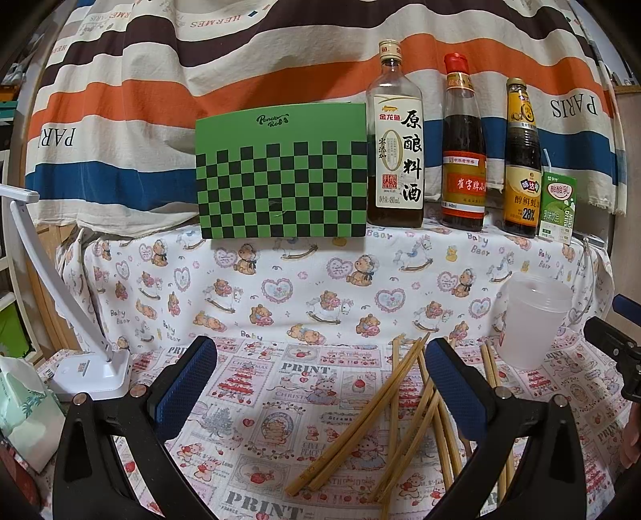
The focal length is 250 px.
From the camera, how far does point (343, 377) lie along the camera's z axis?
245 millimetres

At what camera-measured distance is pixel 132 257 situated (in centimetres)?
28.4

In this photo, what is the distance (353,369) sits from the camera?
0.843ft

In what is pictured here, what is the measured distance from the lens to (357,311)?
0.287m

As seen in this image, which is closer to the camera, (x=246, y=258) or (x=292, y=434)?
(x=292, y=434)

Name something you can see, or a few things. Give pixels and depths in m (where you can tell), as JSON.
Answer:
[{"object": "white desk lamp", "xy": [92, 369]}, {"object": "green checkered box", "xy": [282, 172], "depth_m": 0.217}, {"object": "milk carton", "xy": [557, 205]}, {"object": "striped cloth", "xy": [160, 80]}]

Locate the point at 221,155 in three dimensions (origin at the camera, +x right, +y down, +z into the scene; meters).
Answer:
(-0.097, -0.110, 0.212)

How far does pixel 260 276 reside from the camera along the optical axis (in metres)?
0.276

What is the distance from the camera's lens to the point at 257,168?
0.216 meters

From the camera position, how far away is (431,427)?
0.168 metres

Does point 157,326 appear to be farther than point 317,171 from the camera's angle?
Yes

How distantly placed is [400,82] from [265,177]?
7.99 inches

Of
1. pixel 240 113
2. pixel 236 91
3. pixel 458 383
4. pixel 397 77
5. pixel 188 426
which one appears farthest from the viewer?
pixel 236 91

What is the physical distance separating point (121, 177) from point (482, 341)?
0.570 m

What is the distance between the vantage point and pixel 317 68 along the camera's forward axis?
0.866ft

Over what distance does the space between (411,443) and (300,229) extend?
0.726ft

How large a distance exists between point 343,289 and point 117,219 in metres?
0.325

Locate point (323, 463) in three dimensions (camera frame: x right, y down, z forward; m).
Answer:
(0.004, 0.146, 0.139)
